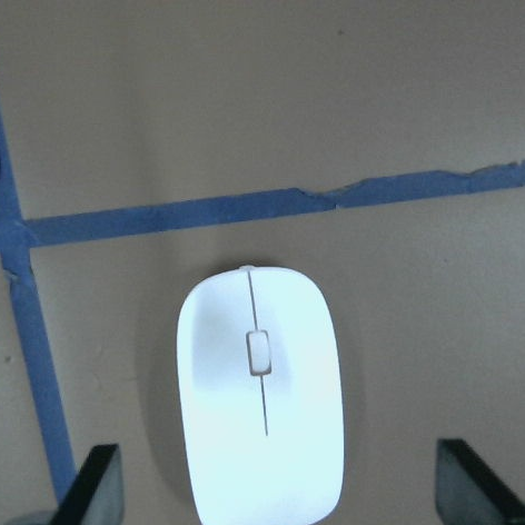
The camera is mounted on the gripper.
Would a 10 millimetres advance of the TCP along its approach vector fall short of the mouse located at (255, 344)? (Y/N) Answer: Y.
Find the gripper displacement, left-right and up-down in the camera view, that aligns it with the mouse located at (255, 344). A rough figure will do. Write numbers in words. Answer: Left by six millimetres; up by twenty-nine millimetres.
